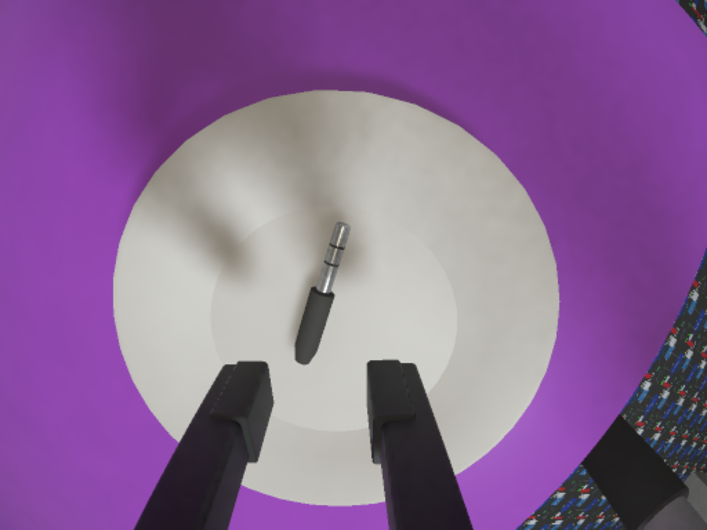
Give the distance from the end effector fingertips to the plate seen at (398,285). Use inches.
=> about 2.4 in
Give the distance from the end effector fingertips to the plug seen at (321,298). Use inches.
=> about 1.6 in
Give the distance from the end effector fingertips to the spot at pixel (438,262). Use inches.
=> about 2.9 in
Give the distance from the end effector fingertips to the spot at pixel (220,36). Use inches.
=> about 5.9 in
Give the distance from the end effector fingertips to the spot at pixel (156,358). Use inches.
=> about 3.7 in
